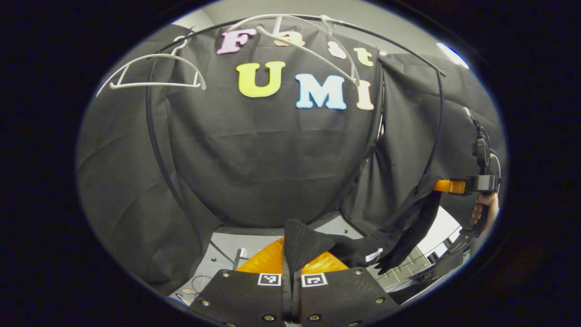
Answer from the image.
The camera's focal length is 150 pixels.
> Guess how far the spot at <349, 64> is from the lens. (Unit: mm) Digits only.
734
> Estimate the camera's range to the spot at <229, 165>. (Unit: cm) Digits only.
91.8
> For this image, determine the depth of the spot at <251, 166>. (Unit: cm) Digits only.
95.5
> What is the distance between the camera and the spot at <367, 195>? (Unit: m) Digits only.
1.266
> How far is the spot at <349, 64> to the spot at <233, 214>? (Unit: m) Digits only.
1.603
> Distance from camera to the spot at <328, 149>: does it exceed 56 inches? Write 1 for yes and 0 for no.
0
